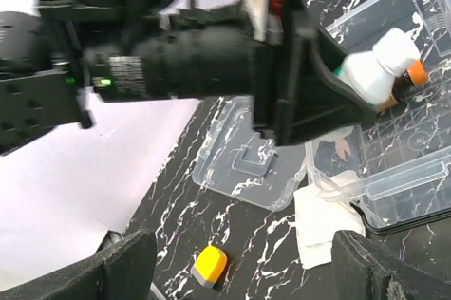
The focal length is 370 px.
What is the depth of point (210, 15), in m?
0.238
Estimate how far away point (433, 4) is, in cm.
37.9
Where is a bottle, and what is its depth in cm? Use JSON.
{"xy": [369, 72], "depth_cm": 27.8}
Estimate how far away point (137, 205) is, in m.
0.777
